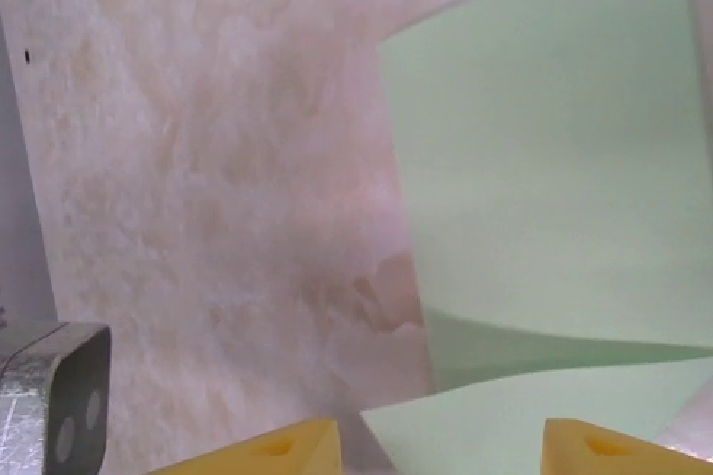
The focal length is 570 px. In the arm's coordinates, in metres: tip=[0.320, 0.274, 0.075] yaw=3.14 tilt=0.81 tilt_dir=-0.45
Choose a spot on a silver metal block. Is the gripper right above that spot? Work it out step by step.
Silver metal block: pixel (32, 413)
Spot straight below the gripper: (621, 349)
Offset right in the picture ≈ -0.071 m
Offset up in the picture ≈ -0.003 m
Picture right, in the arm's axes = (cos(yaw), sin(yaw)) = (cos(3.14), sin(3.14)) = (-1.000, 0.002)
Picture up, in the arm's axes = (-sin(yaw), cos(yaw)) = (-0.002, -1.000)
Move = offset right × picture right + offset up × picture up = -0.071 × (-1.000, 0.002) + (-0.003) × (-0.002, -1.000) = (0.071, 0.003) m
Goal = tip + move = (0.320, 0.274) + (0.071, 0.003) = (0.391, 0.277) m
Distance to move = √(0.071² + 0.003²) = 0.071 m
Lined up (within 0.02 m)? 0.071 ≥ 0.02, so no
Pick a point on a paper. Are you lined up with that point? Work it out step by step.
Paper: pixel (555, 166)
Spot straight below the gripper: (621, 349)
Offset right in the picture ≈ -0.019 m
Offset up in the picture ≈ 0.044 m
Picture right, in the arm's axes = (cos(yaw), sin(yaw)) = (cos(3.14), sin(3.14)) = (-1.000, 0.002)
Picture up, in the arm's axes = (-sin(yaw), cos(yaw)) = (-0.002, -1.000)
Move = offset right × picture right + offset up × picture up = -0.019 × (-1.000, 0.002) + 0.044 × (-0.002, -1.000) = (0.019, -0.044) m
Goal = tip + move = (0.320, 0.274) + (0.019, -0.044) = (0.339, 0.230) m
Distance to move = √(0.019² + (-0.044)²) = 0.048 m
Lined up (within 0.02 m)? 0.048 ≥ 0.02, so no
